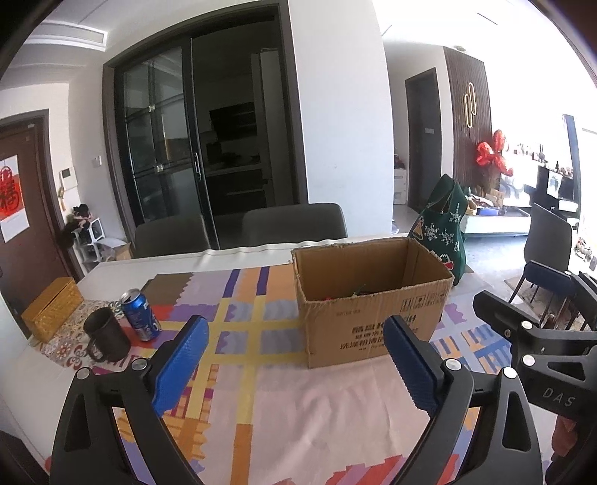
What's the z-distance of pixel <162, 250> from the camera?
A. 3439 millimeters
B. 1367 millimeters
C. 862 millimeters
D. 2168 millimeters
C
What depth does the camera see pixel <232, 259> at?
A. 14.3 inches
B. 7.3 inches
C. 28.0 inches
C
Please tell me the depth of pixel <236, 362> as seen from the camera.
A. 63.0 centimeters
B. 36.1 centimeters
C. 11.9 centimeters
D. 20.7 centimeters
B
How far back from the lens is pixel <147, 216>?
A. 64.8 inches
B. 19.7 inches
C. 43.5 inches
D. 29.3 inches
A
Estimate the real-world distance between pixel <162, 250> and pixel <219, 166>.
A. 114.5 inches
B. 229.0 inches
A
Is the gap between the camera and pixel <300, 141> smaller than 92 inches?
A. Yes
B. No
A
